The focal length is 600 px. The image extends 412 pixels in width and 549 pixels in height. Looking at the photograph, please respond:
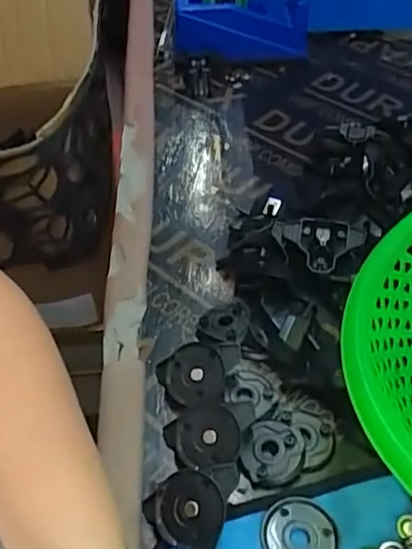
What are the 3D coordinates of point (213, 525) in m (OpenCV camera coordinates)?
(0.004, 0.141, 0.338)

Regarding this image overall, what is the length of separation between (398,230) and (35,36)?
2.320 feet

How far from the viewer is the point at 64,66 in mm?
886

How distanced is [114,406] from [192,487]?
84 millimetres

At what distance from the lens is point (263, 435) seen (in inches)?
15.29

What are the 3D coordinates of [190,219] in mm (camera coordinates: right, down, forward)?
(-14, -49, 533)

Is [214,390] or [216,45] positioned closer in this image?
[214,390]

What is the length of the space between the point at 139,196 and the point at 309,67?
0.865 ft

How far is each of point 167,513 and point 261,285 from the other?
0.174 m

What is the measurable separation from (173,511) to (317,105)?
448 mm

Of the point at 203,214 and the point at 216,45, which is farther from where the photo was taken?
the point at 216,45

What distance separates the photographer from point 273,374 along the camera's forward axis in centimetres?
42.2

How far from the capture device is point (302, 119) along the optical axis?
619mm

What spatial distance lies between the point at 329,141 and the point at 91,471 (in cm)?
38.4

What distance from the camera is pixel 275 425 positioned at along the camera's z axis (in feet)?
1.276

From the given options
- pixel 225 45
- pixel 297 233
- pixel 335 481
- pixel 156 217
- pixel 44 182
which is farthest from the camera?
pixel 225 45

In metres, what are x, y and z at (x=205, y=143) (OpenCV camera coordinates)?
(-0.001, -0.129, 0.592)

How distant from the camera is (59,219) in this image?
63.8 cm

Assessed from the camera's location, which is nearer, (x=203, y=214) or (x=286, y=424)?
(x=286, y=424)

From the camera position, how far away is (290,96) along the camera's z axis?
0.636m

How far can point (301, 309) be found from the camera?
43.4 cm

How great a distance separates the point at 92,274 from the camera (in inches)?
27.00

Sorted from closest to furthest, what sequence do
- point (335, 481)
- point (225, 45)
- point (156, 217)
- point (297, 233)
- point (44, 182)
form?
point (335, 481), point (297, 233), point (156, 217), point (44, 182), point (225, 45)
